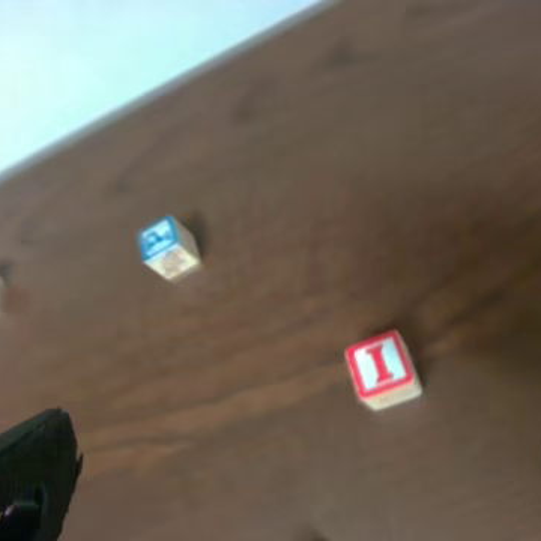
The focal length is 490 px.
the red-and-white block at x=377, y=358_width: 3.1 cm
